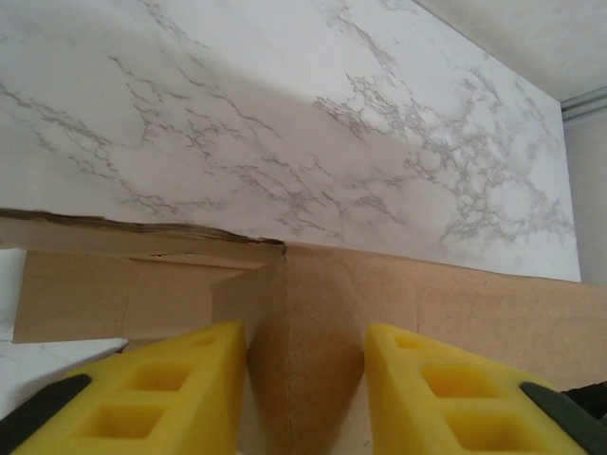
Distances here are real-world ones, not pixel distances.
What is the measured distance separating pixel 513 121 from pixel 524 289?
1.544ft

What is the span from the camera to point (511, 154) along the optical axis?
51.8cm

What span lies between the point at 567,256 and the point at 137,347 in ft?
2.103

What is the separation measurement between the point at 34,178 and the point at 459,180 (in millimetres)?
400

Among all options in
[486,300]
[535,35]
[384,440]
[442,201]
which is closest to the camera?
[384,440]

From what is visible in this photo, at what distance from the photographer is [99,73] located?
216 mm

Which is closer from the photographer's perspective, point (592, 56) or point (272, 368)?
point (272, 368)

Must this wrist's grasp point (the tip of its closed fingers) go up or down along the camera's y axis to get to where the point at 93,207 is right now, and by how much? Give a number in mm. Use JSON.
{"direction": "up", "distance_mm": 40}

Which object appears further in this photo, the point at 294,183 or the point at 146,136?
the point at 294,183

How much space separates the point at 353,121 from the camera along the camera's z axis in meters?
0.337

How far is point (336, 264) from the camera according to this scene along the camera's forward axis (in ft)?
0.316

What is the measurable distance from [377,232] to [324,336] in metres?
0.255

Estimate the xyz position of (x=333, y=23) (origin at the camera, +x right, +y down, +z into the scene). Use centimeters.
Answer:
(2.9, -18.6, 33.8)

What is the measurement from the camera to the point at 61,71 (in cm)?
20.5

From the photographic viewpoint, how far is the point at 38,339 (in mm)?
184

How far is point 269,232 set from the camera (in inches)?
10.65

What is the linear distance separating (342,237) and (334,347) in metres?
0.223

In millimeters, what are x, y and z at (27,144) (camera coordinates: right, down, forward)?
(-143, -42, 191)

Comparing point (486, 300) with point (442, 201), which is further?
point (442, 201)

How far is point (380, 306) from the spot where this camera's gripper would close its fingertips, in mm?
24

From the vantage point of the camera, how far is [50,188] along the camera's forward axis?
0.195 m

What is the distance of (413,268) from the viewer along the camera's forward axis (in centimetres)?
11.5

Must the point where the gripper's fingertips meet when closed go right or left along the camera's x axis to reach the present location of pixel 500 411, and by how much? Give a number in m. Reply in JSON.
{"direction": "right", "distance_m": 0.030}

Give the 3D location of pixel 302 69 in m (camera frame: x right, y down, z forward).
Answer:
(0.000, -0.130, 0.309)

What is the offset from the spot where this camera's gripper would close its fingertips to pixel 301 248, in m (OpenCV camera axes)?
(-0.001, -0.024, -0.004)

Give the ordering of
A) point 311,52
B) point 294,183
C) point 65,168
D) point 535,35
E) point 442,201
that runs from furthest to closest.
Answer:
point 535,35 → point 442,201 → point 311,52 → point 294,183 → point 65,168

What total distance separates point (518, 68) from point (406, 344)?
0.632 metres
